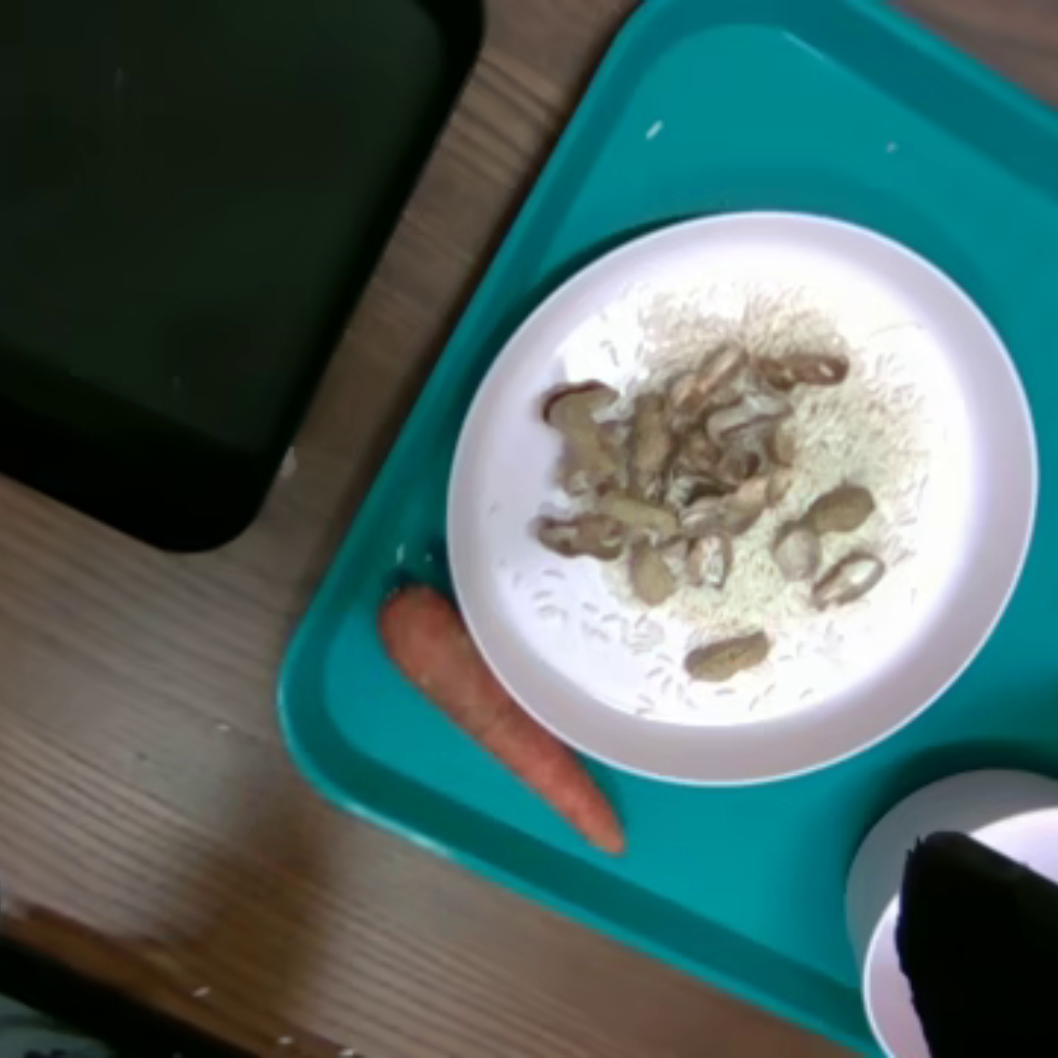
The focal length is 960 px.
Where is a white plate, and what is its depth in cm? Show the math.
Position in the image: (580, 648)
Edges: (451, 499), (1033, 499)
Apparent span = 1033 − 451 = 582 px
Real span ≈ 18.4 cm
Depth = focal length × real span ÷ apparent span = 960 × 18.4 ÷ 582 = 30.4 cm
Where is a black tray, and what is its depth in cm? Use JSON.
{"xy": [24, 210], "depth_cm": 29.5}
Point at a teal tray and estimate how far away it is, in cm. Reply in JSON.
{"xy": [771, 104], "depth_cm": 28.8}
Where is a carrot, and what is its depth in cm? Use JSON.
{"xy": [424, 630], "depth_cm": 30.3}
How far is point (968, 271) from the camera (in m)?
0.30
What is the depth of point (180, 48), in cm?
28.3
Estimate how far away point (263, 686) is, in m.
0.34
